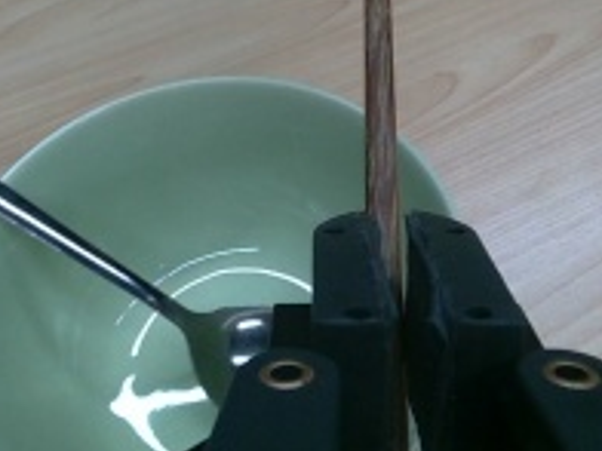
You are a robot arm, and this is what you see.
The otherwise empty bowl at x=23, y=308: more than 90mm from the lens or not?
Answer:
Yes.
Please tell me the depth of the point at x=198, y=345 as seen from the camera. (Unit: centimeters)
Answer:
18.0cm.
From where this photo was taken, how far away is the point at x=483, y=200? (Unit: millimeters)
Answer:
239mm.
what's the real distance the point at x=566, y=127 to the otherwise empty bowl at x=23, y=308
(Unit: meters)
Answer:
0.201m.
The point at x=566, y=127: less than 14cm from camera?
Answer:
No.
